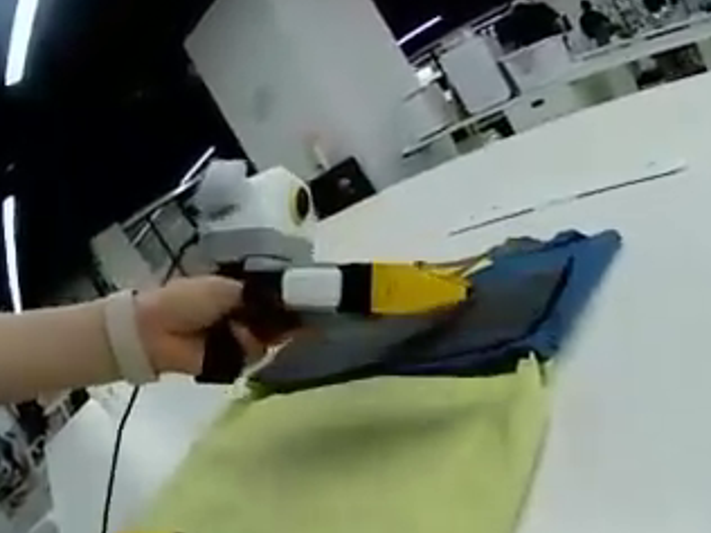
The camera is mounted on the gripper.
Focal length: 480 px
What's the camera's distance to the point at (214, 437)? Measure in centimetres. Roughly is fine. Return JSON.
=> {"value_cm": 40}
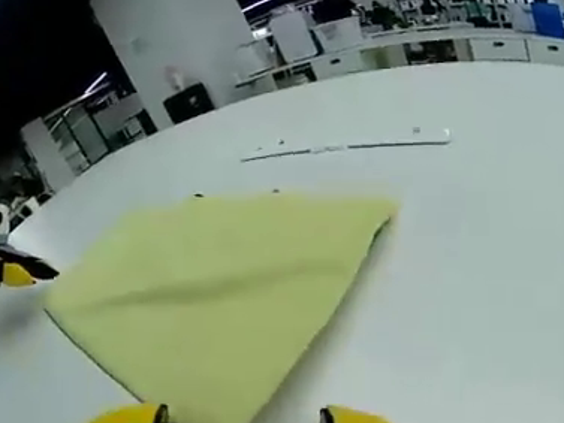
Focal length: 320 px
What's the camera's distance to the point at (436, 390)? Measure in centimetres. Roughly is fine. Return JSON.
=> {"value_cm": 11}
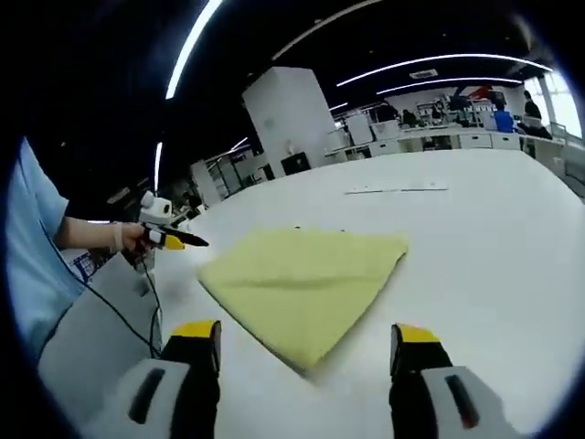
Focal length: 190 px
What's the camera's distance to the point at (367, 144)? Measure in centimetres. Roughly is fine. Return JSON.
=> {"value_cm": 212}
